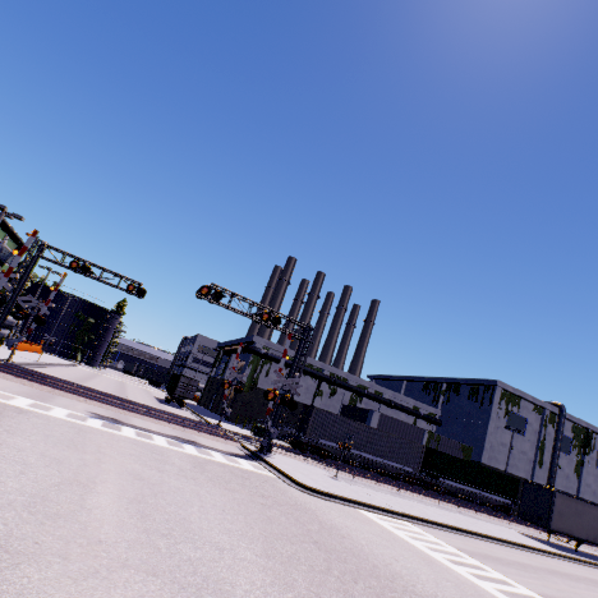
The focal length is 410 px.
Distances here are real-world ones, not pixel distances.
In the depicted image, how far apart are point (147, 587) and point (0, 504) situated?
9.96 feet

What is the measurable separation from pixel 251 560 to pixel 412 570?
17.2ft

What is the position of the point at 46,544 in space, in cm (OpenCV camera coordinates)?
(-351, 348, 576)

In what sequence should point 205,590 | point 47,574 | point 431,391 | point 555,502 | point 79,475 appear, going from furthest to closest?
1. point 431,391
2. point 555,502
3. point 79,475
4. point 205,590
5. point 47,574

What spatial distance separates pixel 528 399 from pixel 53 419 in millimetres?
56226

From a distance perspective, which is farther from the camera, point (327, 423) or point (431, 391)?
point (431, 391)

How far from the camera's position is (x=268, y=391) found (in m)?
25.0

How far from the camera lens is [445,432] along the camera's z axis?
5732 cm

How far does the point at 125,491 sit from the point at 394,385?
6838cm

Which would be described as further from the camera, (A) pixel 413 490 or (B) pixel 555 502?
(A) pixel 413 490

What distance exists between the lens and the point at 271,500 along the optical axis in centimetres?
1341

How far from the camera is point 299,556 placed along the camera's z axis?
338 inches

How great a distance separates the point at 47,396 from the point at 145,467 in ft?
38.0

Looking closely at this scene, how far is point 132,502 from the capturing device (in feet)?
28.6

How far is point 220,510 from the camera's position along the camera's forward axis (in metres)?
10.2

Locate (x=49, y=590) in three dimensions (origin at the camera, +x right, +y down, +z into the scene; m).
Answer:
(-2.85, 3.38, 4.70)

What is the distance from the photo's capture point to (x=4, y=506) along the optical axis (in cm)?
660

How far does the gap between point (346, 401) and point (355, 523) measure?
41164 mm

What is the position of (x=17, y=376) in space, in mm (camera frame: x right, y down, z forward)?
(-15332, 4400, 23166)

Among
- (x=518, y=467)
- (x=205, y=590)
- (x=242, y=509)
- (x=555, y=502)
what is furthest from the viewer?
(x=518, y=467)

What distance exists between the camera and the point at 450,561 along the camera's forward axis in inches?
501

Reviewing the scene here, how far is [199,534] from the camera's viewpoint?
8.04 meters

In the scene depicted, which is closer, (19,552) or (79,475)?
(19,552)
